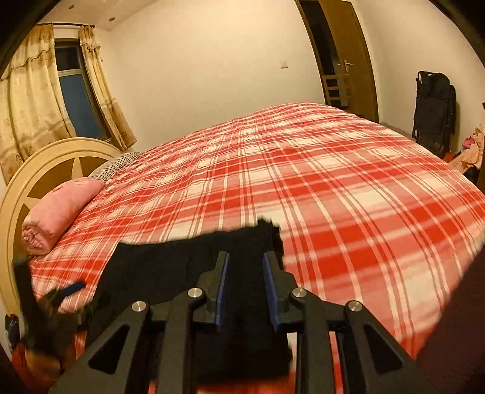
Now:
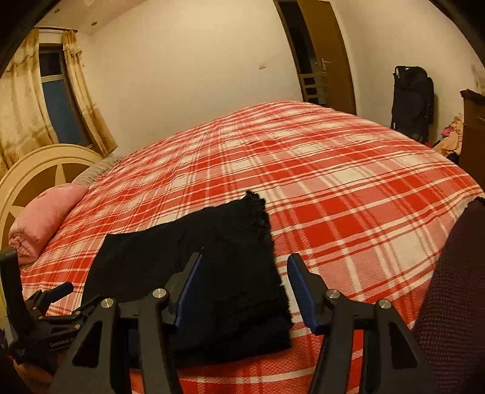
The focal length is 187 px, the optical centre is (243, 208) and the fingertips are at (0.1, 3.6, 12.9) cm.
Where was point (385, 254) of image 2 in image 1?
[396, 291]
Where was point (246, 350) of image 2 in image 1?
[247, 372]
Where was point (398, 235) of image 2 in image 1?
[412, 271]
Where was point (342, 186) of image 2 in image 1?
[362, 210]
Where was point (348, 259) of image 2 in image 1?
[358, 295]
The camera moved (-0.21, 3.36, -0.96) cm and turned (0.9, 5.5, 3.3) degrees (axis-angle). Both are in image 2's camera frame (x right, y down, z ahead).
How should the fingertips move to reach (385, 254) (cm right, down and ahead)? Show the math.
In image 1: (396, 291)
Lens distortion: too large to triangulate
Depth: about 16.2 cm
Right of the camera: about 16.1 cm
Down from the camera: about 5.2 cm
From the fingertips = (right, down, depth) - fingertips = (16.1, 5.2, 16.2) - (0.1, 3.6, 12.9) = (16.0, 1.6, 3.3) cm
Between the fingers? no
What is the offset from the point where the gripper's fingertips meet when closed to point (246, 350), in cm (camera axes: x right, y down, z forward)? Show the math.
In image 1: (247, 372)
Lens distortion: too large to triangulate
Depth: about 12.1 cm
Right of the camera: about 0.2 cm
Down from the camera: about 11.7 cm
From the fingertips = (right, down, depth) - fingertips = (0.2, 11.7, 12.1) - (0.1, 3.6, 12.9) = (0.1, 8.1, -0.8) cm
Between the fingers? no
